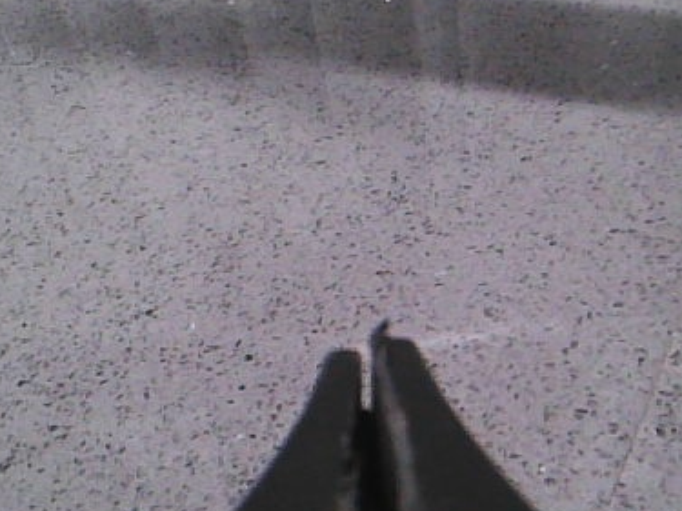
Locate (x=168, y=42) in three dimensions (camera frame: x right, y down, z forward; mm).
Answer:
(-88, -108, 448)

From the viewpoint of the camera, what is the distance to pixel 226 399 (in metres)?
0.292

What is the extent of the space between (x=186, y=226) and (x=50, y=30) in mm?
188

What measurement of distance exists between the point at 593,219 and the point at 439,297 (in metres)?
0.066

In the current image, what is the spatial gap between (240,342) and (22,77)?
21.7 cm

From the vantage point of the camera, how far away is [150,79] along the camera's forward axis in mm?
426

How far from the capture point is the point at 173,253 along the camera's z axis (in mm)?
341

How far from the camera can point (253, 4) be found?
46.4 cm

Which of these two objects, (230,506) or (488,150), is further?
(488,150)

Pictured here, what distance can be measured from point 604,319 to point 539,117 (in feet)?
0.357

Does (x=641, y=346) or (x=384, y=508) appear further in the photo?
(x=641, y=346)

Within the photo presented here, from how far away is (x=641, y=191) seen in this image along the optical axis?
0.331m

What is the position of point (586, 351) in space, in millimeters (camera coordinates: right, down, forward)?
(77, 30, 285)

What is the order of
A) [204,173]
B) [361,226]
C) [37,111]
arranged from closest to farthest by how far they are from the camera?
[361,226], [204,173], [37,111]

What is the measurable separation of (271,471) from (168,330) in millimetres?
236

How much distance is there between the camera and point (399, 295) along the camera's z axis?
31.2 cm

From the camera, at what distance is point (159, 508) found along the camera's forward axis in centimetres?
26.9

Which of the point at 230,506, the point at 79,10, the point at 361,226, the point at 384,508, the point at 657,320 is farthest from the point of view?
the point at 79,10

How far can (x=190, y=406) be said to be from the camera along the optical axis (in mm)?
292

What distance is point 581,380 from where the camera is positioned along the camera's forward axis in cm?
27.9

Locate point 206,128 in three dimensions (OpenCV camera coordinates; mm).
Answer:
(-60, -56, 394)

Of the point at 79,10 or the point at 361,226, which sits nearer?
the point at 361,226

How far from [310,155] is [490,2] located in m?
0.138
